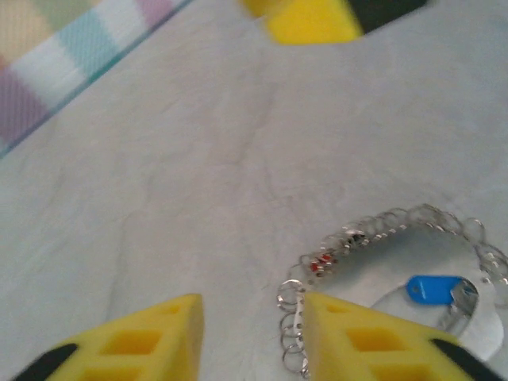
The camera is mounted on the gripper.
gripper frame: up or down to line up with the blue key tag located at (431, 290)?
In gripper coordinates, the vertical direction toward the blue key tag located at (431, 290) is down.

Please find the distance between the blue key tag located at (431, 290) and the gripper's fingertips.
Distance from the claw tips to the blue key tag located at (431, 290) is estimated at 21.2 centimeters.

